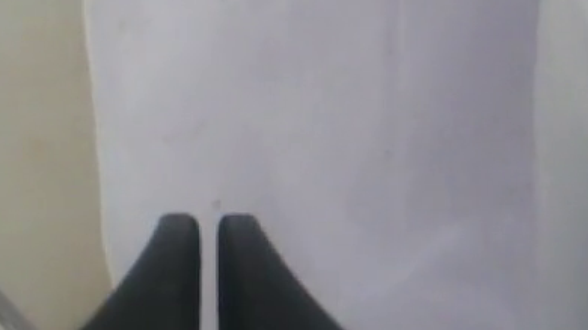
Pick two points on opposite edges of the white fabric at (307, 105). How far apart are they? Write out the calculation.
Real span: about 15.5 cm
Edge pixels: (98, 126), (529, 83)
Span in the image = sqrt((529 - 98)^2 + (126 - 83)^2) = 433 px
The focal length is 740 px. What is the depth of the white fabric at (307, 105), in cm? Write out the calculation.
Distance from the camera = focal length * real span / span in the image = 740 * 15.5 / 433 = 26.5 cm
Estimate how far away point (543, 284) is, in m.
0.276
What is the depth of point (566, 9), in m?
0.263
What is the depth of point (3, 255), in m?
0.242
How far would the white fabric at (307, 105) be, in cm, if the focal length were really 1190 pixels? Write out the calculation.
Distance from the camera = focal length * real span / span in the image = 1190 * 15.5 / 433 = 42.6 cm
